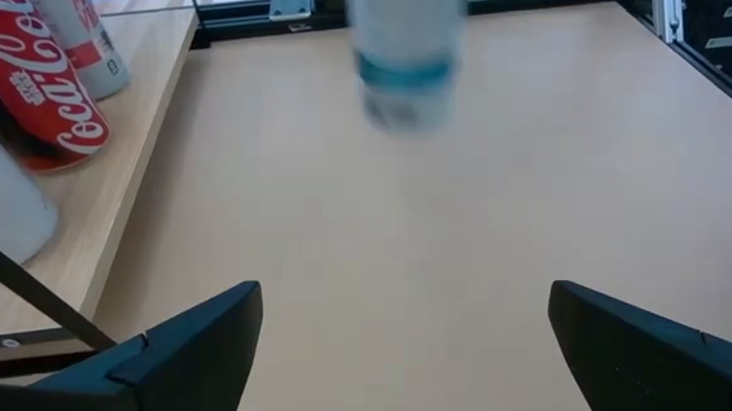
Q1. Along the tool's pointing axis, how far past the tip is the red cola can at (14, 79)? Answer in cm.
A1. 15.6

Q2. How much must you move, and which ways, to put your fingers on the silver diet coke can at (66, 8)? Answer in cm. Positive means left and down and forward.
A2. [23.1, -10.2, 24.1]

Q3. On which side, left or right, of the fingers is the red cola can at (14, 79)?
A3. left

